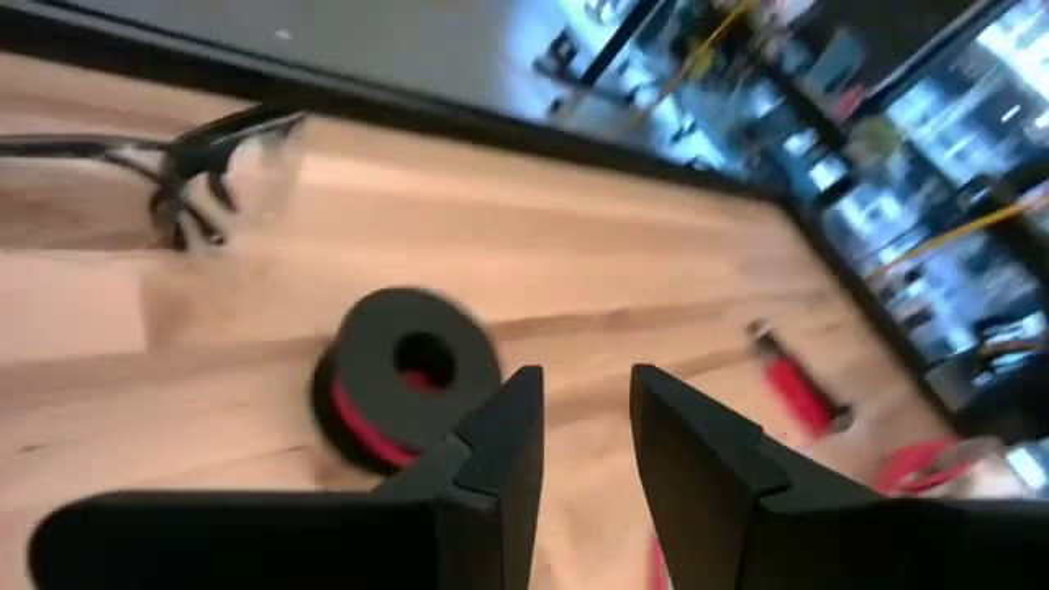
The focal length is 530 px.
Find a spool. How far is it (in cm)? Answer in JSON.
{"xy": [405, 402], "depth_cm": 17.6}
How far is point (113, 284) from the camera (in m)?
0.186
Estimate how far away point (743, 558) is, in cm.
5.9
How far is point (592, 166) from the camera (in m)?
0.467
